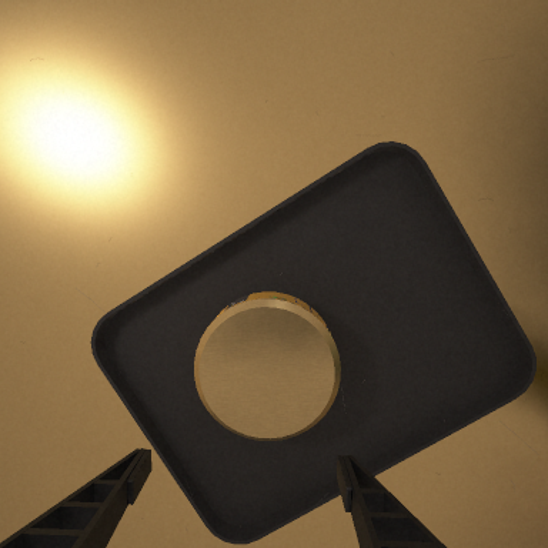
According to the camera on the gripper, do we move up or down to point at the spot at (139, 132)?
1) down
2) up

2

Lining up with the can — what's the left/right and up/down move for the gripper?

right: 0.007 m; up: 0.010 m

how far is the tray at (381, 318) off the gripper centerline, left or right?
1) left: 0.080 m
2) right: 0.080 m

2

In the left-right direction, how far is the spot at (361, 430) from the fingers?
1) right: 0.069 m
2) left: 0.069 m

1

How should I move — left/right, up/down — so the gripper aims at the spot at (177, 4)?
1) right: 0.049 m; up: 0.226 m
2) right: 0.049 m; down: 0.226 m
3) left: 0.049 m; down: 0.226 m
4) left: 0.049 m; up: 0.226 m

4

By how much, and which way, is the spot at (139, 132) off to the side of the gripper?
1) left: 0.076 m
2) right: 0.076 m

1

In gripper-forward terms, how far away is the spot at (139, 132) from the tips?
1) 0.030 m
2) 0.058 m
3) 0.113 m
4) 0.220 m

3

